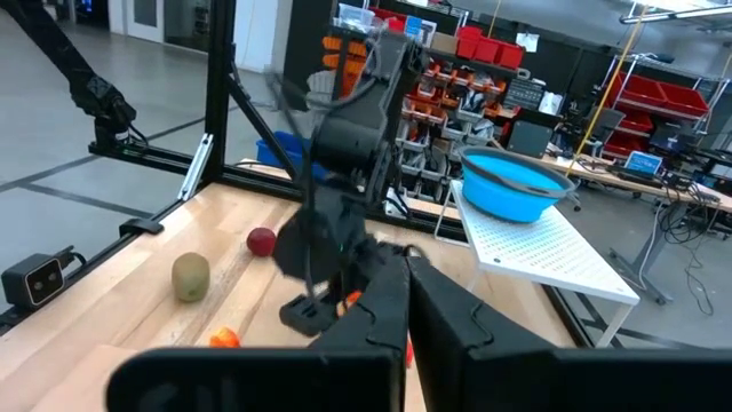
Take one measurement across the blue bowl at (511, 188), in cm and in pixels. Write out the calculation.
Real size ≈ 15.3 cm
Edges: (463, 169), (555, 203)
Size in pixels = √((555 − 463)² + (203 − 169)²) = 98 px
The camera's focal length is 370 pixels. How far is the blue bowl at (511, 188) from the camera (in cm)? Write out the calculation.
Depth = focal length × real size / size in pixels = 370 × 15.3 / 98 = 57.8 cm
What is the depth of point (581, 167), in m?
2.29
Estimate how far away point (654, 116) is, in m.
3.85
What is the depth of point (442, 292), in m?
0.08
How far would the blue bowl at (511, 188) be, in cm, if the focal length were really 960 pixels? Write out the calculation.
Depth = focal length × real size / size in pixels = 960 × 15.3 / 98 = 149.9 cm
